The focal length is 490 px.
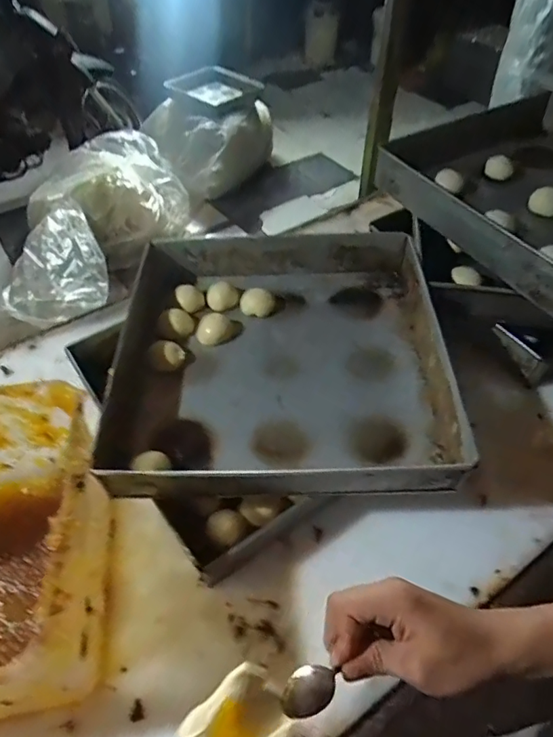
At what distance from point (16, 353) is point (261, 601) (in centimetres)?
56.7

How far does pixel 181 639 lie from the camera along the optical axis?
53.4 centimetres

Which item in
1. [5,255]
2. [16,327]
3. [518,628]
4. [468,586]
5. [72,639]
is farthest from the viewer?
[5,255]

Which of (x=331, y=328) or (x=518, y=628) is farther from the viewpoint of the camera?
(x=331, y=328)

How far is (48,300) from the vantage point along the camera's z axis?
2.004 meters

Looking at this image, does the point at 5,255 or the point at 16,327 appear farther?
the point at 5,255

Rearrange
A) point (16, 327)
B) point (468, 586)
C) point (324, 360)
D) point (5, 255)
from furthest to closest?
point (5, 255) > point (16, 327) > point (324, 360) > point (468, 586)

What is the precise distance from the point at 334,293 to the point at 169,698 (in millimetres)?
574

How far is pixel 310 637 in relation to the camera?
1.781 feet

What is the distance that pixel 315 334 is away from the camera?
28.34 inches

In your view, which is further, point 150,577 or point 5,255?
point 5,255

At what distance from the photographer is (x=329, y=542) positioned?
59.6 cm

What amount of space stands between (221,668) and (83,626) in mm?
151

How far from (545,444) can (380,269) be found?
0.361 meters

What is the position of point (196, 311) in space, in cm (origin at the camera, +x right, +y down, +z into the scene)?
(-12.6, -8.8, 77.1)

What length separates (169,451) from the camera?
0.607 meters

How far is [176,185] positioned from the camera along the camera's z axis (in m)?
2.700

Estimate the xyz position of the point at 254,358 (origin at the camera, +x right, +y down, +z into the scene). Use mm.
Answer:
(-32, -15, 707)

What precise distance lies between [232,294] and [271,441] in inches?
10.31

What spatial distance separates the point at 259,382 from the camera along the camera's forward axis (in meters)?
0.670

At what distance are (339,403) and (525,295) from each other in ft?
0.943

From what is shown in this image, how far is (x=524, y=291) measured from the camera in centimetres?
64.4

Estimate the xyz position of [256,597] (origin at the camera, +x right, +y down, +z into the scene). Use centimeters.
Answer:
(-2.3, 26.2, 56.4)
